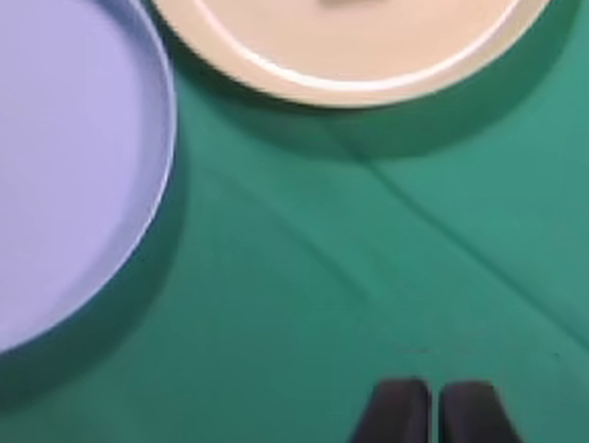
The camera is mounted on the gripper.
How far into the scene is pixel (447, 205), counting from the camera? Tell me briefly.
Looks like 15.7 inches.
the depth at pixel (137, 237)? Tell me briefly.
It's roughly 15.9 inches from the lens.
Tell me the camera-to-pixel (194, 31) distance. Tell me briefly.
Roughly 16.2 inches from the viewpoint.
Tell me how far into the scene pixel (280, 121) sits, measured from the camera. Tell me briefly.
16.5 inches.
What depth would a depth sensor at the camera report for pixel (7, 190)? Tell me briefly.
16.7 inches, roughly.
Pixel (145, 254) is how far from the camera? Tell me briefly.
Close to 16.4 inches.
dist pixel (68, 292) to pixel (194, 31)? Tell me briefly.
About 4.5 inches apart.
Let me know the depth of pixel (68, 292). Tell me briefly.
Its depth is about 16.2 inches.
